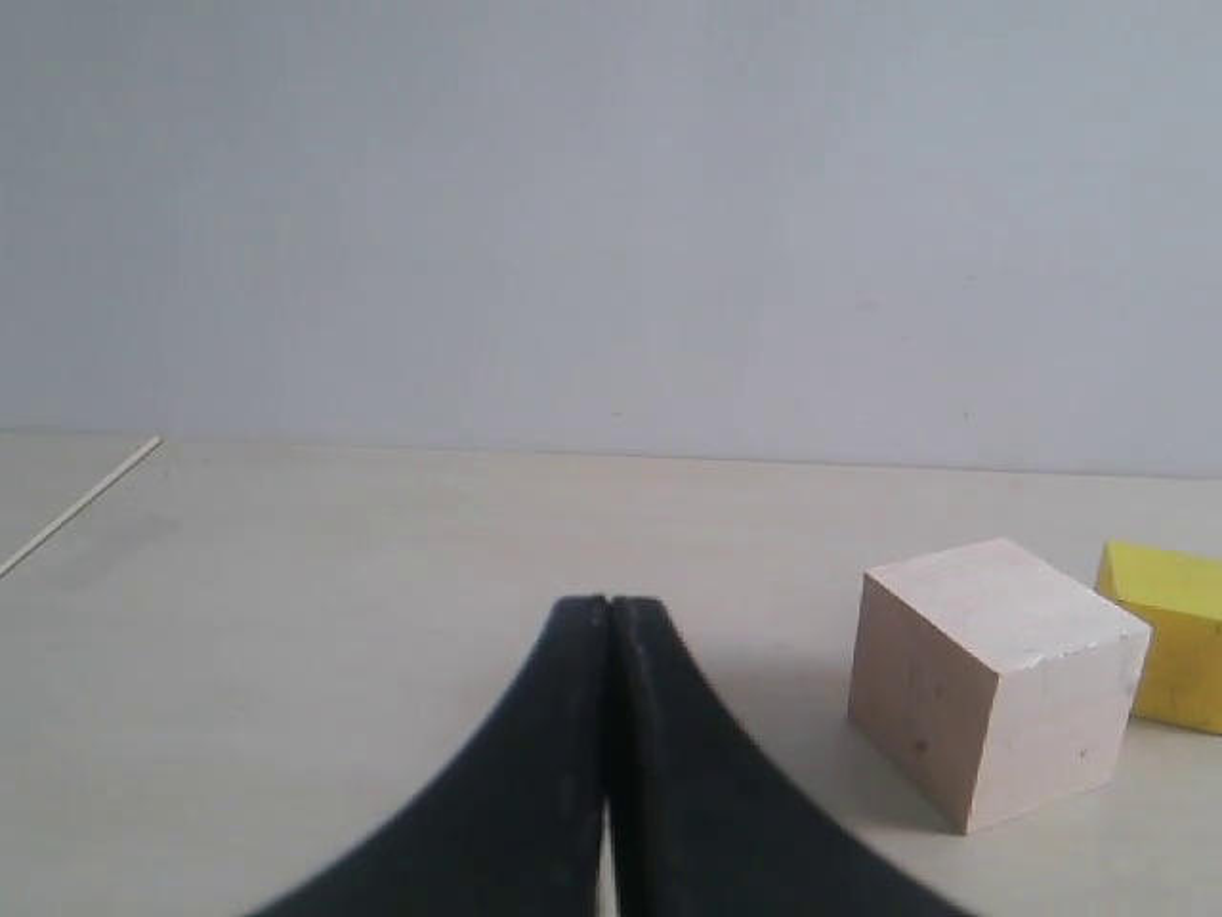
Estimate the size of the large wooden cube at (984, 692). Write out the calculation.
Actual size ≈ 12.4 cm
Edges: (949, 822), (1023, 549)
Size in pixels = √((1023 − 949)² + (822 − 549)²) = 283 px
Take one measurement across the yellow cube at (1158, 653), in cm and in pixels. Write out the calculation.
Actual size ≈ 8.3 cm
Edges: (1158, 549), (1158, 721)
Size in pixels = 721 − 549 = 172 px
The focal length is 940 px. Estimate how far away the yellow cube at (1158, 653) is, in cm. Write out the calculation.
Distance from the camera = focal length × actual size / size in pixels = 940 × 8.3 / 172 = 45.4 cm
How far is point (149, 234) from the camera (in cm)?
66.7
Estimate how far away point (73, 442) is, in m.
0.718
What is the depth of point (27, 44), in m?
0.624
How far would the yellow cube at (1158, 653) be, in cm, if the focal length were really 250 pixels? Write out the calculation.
Distance from the camera = focal length × actual size / size in pixels = 250 × 8.3 / 172 = 12.1 cm
